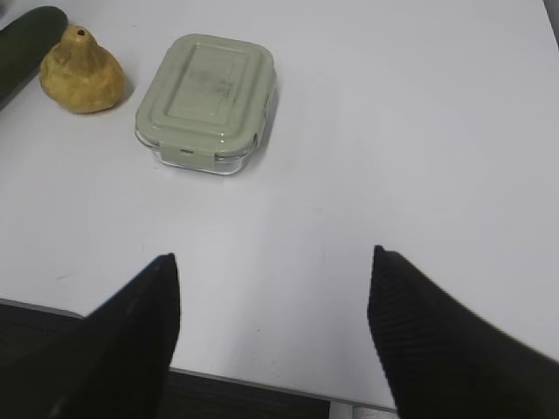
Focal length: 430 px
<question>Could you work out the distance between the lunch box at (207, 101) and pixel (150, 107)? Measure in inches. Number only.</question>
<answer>1.9</answer>
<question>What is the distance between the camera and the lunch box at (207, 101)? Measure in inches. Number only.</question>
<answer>14.9</answer>
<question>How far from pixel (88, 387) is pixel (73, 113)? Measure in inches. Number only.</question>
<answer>16.8</answer>
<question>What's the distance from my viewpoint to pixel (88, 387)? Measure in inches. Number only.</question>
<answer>2.5</answer>
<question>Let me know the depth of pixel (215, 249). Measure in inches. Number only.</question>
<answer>14.5</answer>
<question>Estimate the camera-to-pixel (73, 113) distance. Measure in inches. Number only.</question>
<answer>17.1</answer>
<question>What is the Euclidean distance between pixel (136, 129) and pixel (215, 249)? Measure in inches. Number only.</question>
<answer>4.8</answer>
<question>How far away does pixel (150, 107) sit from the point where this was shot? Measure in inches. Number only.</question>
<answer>14.5</answer>
